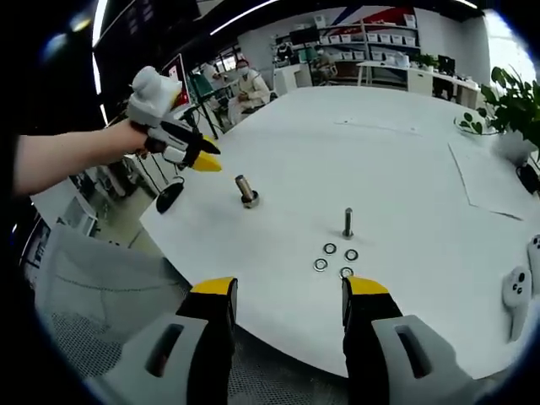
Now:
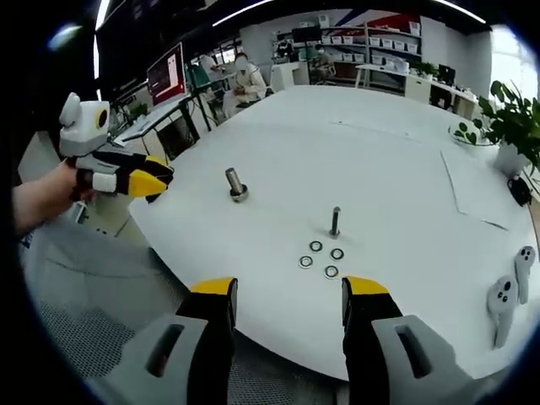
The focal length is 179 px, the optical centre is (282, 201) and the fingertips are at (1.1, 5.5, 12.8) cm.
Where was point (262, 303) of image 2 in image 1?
[276, 307]
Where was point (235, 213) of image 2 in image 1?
[246, 220]
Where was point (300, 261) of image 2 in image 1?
[315, 264]
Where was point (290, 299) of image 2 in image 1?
[305, 303]
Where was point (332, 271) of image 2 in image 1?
[347, 272]
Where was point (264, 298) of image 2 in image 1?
[278, 302]
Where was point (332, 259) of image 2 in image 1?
[346, 260]
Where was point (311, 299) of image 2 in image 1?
[326, 301]
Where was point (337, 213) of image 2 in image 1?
[350, 214]
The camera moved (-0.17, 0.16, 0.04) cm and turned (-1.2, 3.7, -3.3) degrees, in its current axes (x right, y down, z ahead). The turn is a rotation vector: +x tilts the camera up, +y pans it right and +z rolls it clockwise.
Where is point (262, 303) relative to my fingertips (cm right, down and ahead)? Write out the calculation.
Same point in image 1: (276, 307)
Lens distortion: too large to triangulate
Estimated depth ≈ 20.7 cm
Right of the camera ≈ -2.6 cm
Down from the camera ≈ 13.5 cm
Offset = (right, down, depth) - fingertips = (-2.6, 13.5, 20.7) - (1.1, 5.5, 12.8) = (-3.7, 8.0, 7.9) cm
Is that point where the fingertips would close? no
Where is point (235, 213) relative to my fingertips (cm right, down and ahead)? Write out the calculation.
Same point in image 1: (246, 220)
Lens distortion: small
Corrected for the turn = (246, 220) rotated by (1.2, -3.7, 3.3) degrees = (233, 214)
Parallax in x = 233 - 235 = -2 px, too small to triangulate
Estimated depth ≈ 32.5 cm
Right of the camera = (x - centre x) * depth / focal length = (235 - 282) * 32.5 / 179 = -8.5 cm
Down from the camera = (y - centre y) * depth / focal length = (213 - 201) * 32.5 / 179 = 2.2 cm
Offset = (right, down, depth) - fingertips = (-8.5, 2.2, 32.5) - (1.1, 5.5, 12.8) = (-9.6, -3.3, 19.7) cm
Is that point where the fingertips would close? no
